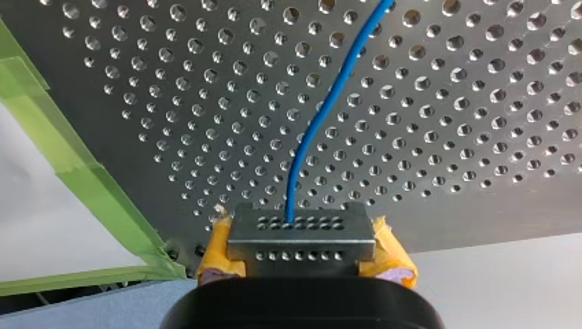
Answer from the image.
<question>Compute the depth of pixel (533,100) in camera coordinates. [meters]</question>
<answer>0.245 meters from the camera.</answer>
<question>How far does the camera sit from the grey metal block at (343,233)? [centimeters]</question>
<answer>Approximately 11.4 centimeters.</answer>
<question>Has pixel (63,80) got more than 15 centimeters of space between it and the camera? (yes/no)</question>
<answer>Yes.</answer>
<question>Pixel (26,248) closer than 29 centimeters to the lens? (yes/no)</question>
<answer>No.</answer>
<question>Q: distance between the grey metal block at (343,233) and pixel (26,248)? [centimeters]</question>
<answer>Roughly 41.6 centimeters in a straight line.</answer>
